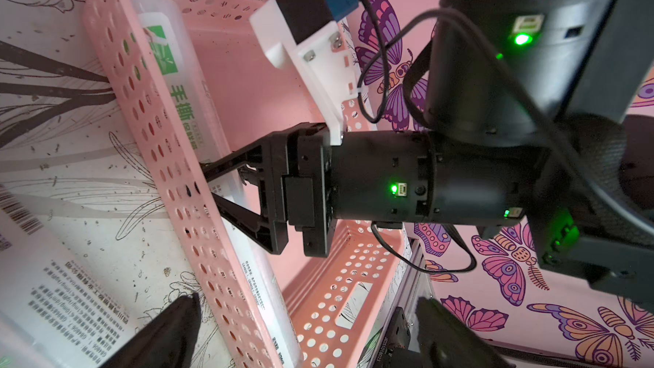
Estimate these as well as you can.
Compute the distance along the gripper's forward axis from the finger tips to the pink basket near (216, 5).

Estimated 20.1 cm.

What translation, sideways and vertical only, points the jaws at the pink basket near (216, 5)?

It needs 8.3 cm to the left and 11.3 cm up.

